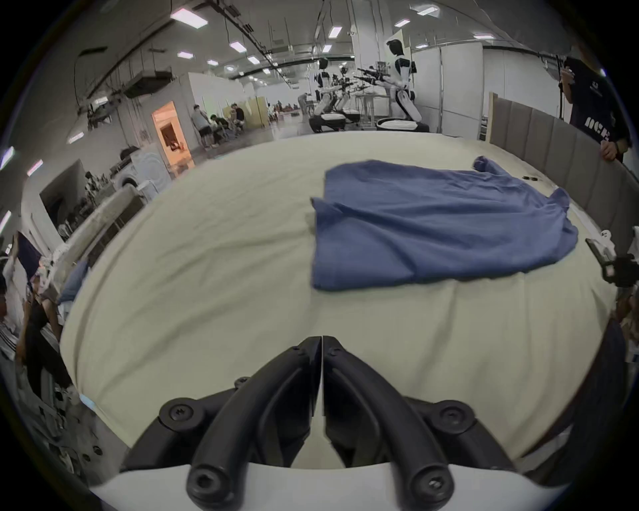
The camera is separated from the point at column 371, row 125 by 3387 mm.
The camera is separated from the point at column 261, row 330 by 166 mm.
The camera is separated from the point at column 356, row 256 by 214 mm.
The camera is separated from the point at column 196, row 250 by 272 mm.
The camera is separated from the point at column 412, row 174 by 347 mm.
